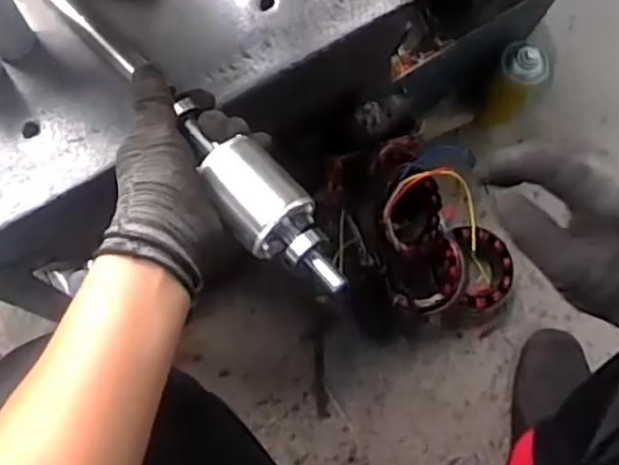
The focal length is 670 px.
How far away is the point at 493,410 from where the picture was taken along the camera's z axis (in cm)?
94.5

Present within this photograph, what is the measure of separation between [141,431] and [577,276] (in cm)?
28.3

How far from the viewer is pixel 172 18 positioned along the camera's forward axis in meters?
0.563

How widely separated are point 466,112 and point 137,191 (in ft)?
2.183

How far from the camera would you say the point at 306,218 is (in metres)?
0.477

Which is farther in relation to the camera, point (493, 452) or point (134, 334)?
point (493, 452)

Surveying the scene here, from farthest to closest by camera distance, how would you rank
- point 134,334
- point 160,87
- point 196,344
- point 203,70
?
point 196,344 > point 203,70 > point 160,87 > point 134,334

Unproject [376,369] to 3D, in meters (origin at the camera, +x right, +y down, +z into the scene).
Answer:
(0.088, 0.182, 0.939)

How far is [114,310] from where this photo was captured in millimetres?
418

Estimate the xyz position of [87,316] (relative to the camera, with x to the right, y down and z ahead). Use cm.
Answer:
(-13.8, 5.1, 41.7)

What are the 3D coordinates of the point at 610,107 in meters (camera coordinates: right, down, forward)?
(0.467, -0.198, 1.066)

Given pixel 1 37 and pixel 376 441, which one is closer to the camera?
pixel 1 37

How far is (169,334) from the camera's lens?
43.7 centimetres

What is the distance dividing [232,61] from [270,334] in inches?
19.40

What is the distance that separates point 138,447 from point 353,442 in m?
0.538

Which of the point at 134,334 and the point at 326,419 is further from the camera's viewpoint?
the point at 326,419

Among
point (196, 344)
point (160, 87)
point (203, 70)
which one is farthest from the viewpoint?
point (196, 344)

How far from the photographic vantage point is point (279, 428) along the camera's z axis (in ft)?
2.977

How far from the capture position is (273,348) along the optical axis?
963 mm

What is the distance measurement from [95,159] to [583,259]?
0.360m

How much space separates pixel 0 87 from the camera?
0.539m

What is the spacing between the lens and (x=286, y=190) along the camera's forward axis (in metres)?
0.460

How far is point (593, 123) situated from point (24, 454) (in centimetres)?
96.9
